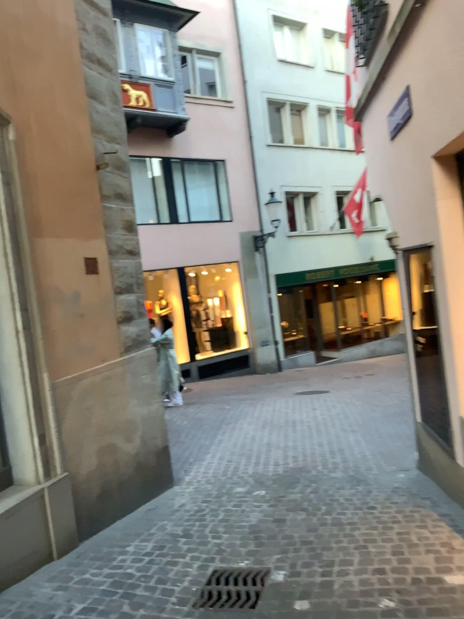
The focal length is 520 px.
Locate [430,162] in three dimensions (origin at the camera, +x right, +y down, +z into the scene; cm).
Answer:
(132, -93, 345)

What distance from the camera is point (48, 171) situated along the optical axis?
382cm

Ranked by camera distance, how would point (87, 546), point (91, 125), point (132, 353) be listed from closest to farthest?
point (87, 546) < point (91, 125) < point (132, 353)

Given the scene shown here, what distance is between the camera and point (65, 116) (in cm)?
407

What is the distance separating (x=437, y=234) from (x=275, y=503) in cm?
244

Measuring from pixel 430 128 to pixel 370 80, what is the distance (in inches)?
75.3

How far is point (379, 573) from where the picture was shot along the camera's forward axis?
290 centimetres

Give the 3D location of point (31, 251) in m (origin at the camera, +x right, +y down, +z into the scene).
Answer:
(-1.36, -0.35, 3.56)

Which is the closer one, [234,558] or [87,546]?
[234,558]

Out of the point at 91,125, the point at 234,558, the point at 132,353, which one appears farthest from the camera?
the point at 132,353

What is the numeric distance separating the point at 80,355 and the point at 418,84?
10.2 feet

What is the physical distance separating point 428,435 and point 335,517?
1.07 m

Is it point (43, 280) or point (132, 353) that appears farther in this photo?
point (132, 353)

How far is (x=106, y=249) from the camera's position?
14.8ft

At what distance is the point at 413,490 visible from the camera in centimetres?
420

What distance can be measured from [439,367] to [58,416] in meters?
2.77

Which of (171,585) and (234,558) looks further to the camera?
(234,558)

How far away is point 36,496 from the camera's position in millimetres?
3371

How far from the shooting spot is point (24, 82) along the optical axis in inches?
144

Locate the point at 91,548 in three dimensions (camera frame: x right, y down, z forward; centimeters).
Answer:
(-97, 171, 361)

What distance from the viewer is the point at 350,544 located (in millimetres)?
3330

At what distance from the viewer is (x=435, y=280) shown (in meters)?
3.66

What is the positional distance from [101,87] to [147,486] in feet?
11.9
